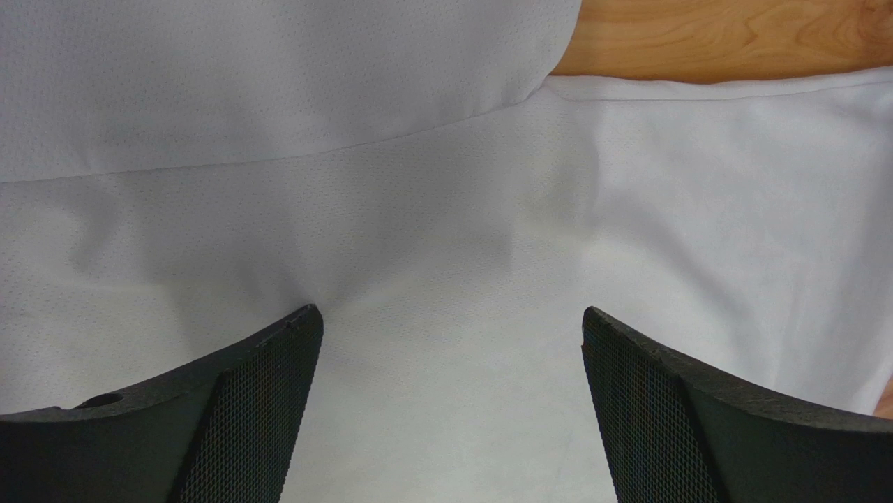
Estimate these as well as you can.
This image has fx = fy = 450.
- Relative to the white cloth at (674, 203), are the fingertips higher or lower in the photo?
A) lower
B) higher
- A
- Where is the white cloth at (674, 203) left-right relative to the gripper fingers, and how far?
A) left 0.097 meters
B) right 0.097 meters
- B
